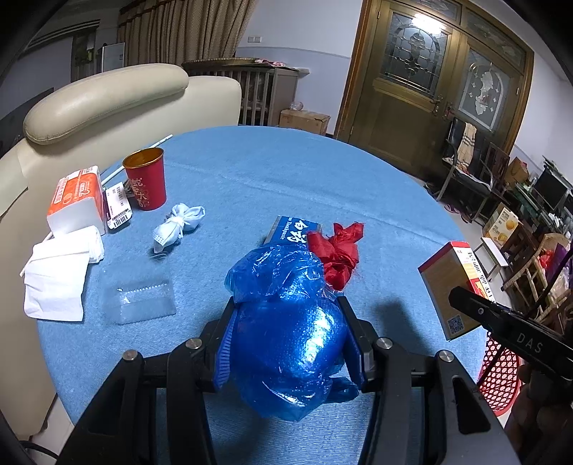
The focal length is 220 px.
How far would I have to move to get from the point at column 336, row 160 to the point at column 312, row 115 in a straight line? (Unit: cm) Answer: 191.9 cm.
closer one? the point at column 406, row 195 / the point at column 336, row 160 Answer: The point at column 406, row 195.
depth from camera for the point at column 312, row 115
(Unit: cm) Answer: 204.0 cm.
Verify: the point at column 130, row 363 has smaller depth from the camera than the point at column 243, row 141. Answer: Yes.
Is the point at column 245, row 107 less than 100 cm away from where the picture was taken? Answer: No.
Need depth of the point at column 259, row 160 from the camera. (Unit: cm) Answer: 46.1 cm.
